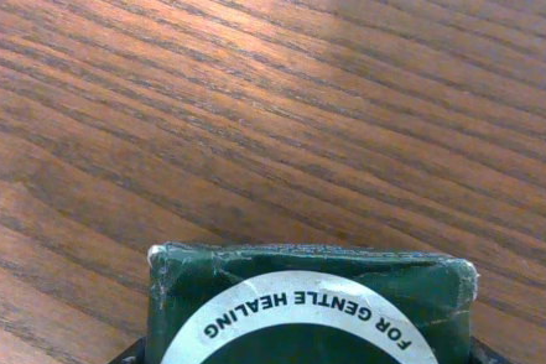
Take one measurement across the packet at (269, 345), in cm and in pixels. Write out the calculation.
True size ≈ 6.2 cm
Endpoints: (147, 343), (470, 349)
Size in the image = √((470 - 147)² + (349 - 343)²) = 323 px
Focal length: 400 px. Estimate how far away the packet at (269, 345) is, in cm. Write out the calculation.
Distance = focal length · true size / size in the image = 400 · 6.2 / 323 = 7.7 cm
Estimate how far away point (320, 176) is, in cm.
10.3
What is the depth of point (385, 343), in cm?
7.5
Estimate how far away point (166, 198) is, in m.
0.103
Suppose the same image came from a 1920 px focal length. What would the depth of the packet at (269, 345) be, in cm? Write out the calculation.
Distance = focal length · true size / size in the image = 1920 · 6.2 / 323 = 36.9 cm
